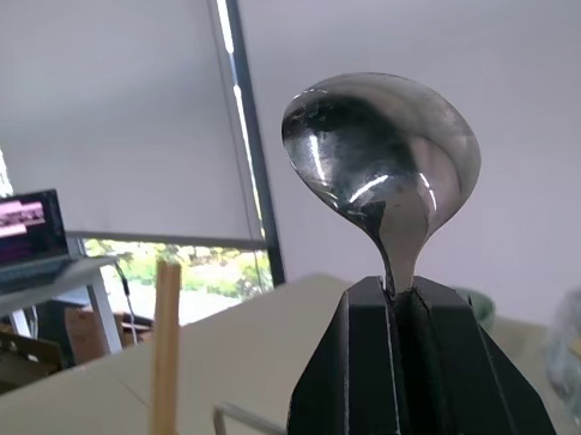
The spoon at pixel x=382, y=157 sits 9.9 centimeters from the camera.
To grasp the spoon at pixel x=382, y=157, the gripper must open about 3.7 centimeters.
